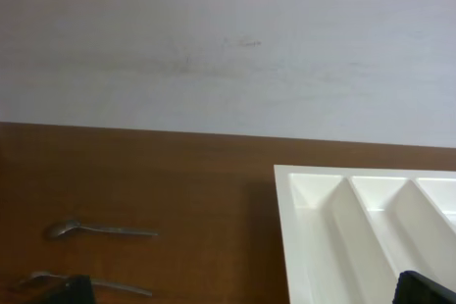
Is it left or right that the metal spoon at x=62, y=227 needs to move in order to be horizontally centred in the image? right
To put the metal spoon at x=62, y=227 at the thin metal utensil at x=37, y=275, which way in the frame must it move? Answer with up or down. down
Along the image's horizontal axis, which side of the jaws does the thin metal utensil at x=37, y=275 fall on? left
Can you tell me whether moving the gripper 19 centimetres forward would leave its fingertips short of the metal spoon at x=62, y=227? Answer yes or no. yes
